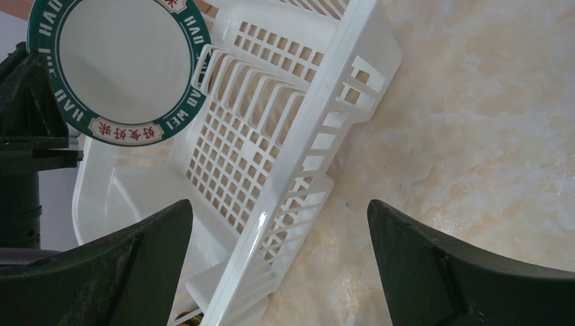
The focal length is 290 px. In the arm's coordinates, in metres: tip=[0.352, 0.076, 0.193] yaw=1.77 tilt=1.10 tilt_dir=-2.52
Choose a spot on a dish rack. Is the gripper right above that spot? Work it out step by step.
Dish rack: at (300, 61)
Where the gripper would land: (394, 197)
Error right in the picture: about -0.098 m
Error up in the picture: about 0.156 m
Picture right, in the arm's axes = (cos(yaw), sin(yaw)) = (cos(1.77), sin(1.77)) = (-0.198, 0.980)
Picture up, in the arm's axes = (-sin(yaw), cos(yaw)) = (-0.980, -0.198)
Move = error right * picture right + error up * picture up = -0.098 * (-0.198, 0.980) + 0.156 * (-0.980, -0.198) = (-0.133, -0.127) m
New position = tip + move = (0.352, 0.076) + (-0.133, -0.127) = (0.219, -0.051) m
Distance to move = sqrt((-0.133)^2 + (-0.127)^2) = 0.184 m
Lined up (within 0.02 m)? 0.184 >= 0.02, so no
